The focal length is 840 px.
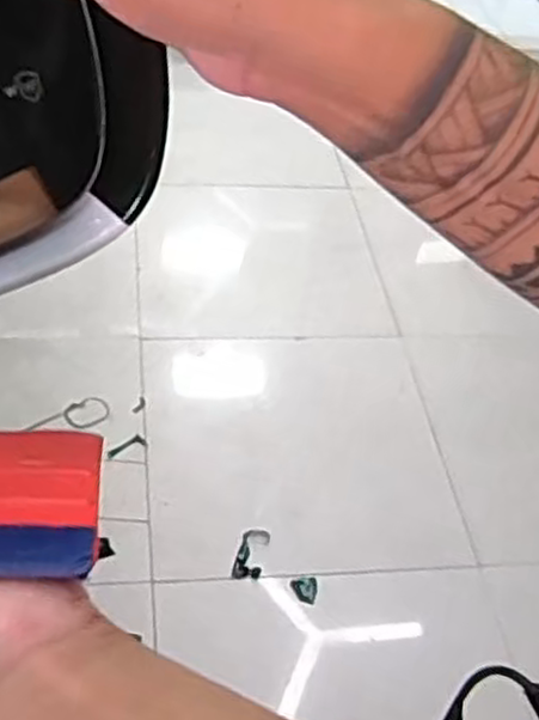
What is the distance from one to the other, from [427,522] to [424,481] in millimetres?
90

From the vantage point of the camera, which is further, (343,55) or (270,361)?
(270,361)

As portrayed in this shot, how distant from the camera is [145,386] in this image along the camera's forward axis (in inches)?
68.73

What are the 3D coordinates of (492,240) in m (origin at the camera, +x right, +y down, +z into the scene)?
(0.067, -0.035, 0.256)

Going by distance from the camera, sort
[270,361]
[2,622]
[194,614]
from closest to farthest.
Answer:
[2,622]
[194,614]
[270,361]

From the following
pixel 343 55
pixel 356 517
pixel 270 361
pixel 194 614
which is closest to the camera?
pixel 343 55

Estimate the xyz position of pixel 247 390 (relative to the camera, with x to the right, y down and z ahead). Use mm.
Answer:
(-46, 65, 1764)

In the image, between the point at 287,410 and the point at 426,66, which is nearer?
the point at 426,66

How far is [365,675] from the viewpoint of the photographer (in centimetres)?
139.3

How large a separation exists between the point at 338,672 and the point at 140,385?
706mm

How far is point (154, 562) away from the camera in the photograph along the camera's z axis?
1452 millimetres

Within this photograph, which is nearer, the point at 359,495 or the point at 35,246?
the point at 35,246

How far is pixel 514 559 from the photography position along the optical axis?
1551 millimetres

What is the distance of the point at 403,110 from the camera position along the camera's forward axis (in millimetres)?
223

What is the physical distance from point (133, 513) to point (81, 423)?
0.235 meters

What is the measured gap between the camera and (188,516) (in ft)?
5.058

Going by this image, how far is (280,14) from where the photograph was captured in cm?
20.1

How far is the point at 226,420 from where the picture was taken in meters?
1.710

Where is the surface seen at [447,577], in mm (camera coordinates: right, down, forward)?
(319, 391, 1520)

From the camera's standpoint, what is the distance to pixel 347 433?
171.2 centimetres

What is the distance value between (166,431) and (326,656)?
53.7cm

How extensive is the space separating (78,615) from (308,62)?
0.483 feet
